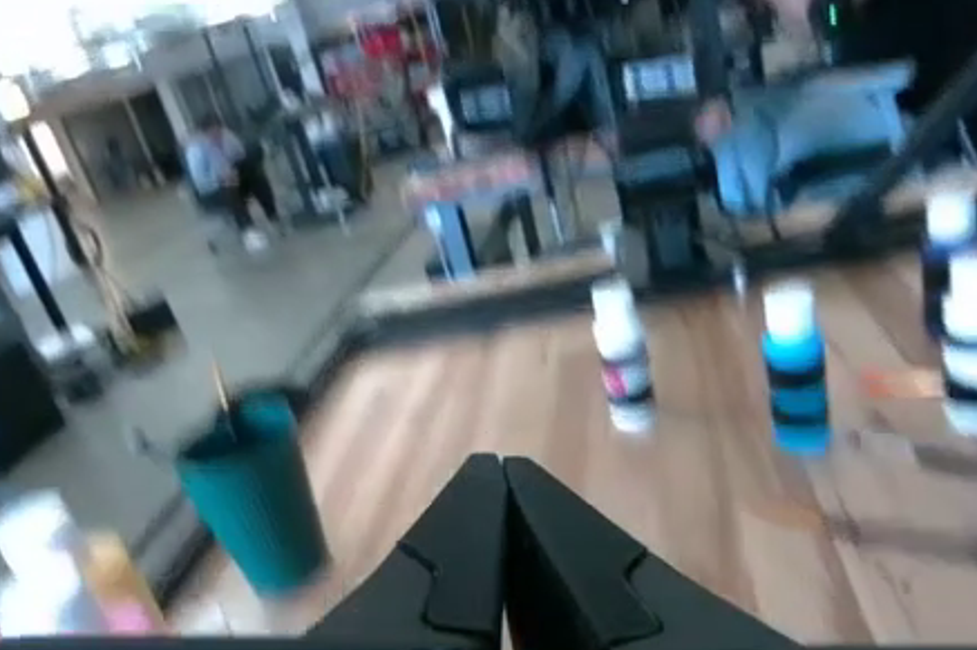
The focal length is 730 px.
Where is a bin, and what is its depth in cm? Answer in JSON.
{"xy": [224, 494], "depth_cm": 42.0}
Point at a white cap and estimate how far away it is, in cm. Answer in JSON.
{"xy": [785, 295], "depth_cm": 42.5}
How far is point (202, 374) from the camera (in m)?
3.737
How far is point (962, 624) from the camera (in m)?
0.314
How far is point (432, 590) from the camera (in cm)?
6.6
